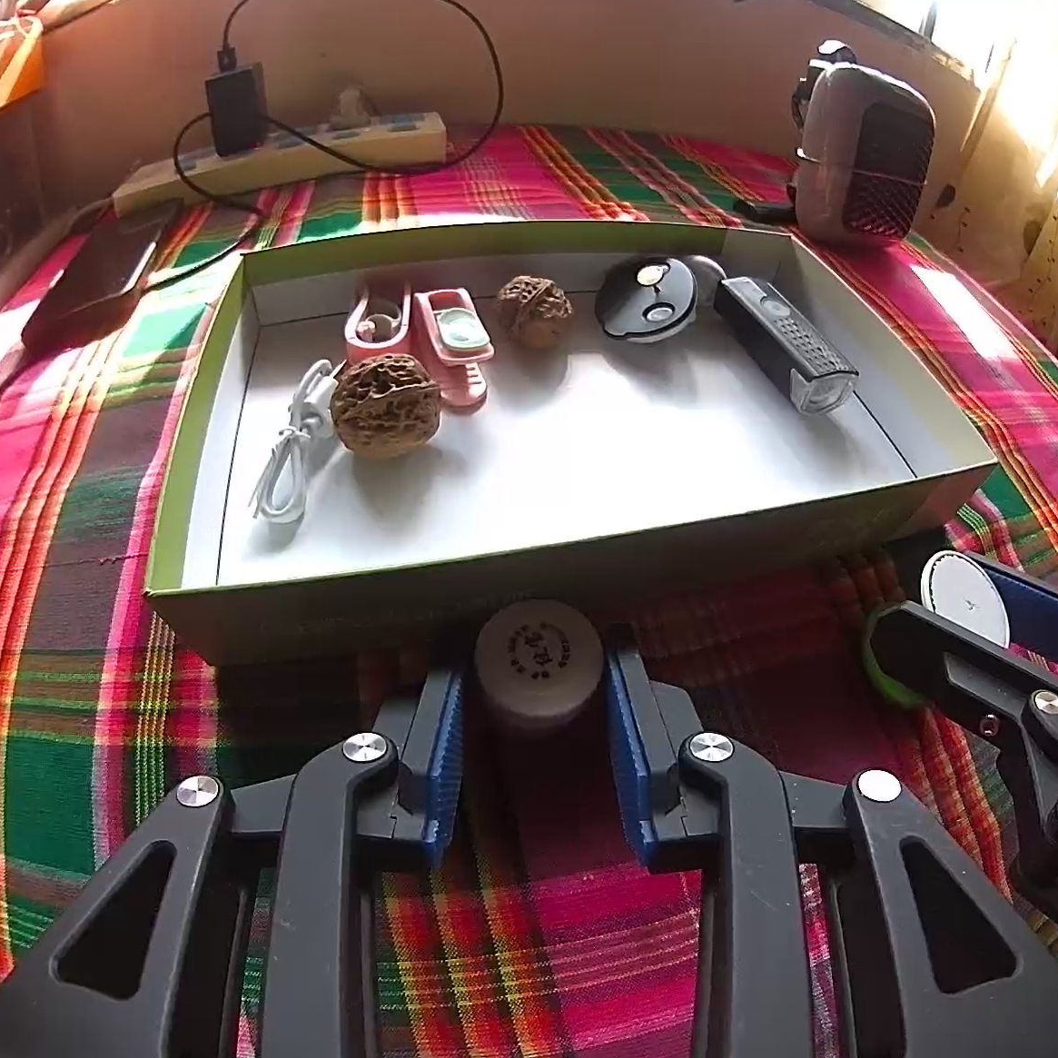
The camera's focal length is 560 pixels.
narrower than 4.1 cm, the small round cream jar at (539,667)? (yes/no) Yes
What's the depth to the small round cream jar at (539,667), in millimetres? 109 mm
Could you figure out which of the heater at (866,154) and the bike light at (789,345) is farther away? The heater
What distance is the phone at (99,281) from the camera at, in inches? 8.3 in
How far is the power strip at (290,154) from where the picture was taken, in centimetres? 30.6 cm
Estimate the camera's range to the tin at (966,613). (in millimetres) 104 mm
